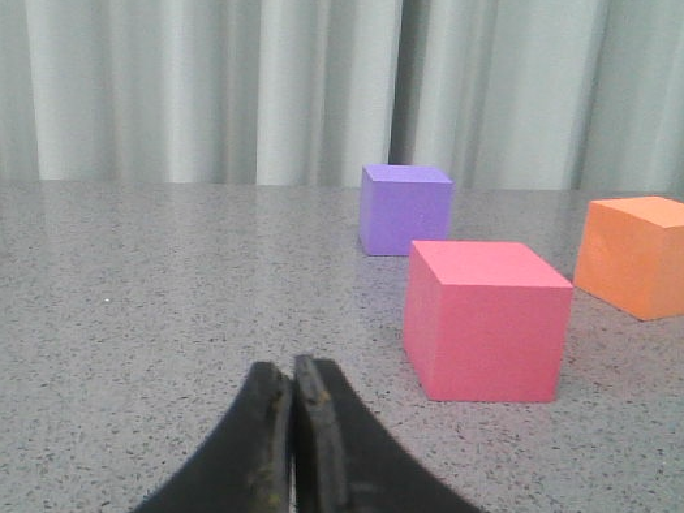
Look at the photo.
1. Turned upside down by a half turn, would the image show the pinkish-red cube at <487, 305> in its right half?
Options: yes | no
no
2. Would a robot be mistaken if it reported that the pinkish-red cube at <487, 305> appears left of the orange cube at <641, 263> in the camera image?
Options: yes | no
no
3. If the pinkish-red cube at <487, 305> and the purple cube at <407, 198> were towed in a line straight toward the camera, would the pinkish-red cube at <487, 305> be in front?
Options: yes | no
yes
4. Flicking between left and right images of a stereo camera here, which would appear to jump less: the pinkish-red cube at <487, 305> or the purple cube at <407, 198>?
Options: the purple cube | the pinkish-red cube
the purple cube
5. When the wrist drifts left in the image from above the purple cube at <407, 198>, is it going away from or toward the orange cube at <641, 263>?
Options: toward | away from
away from
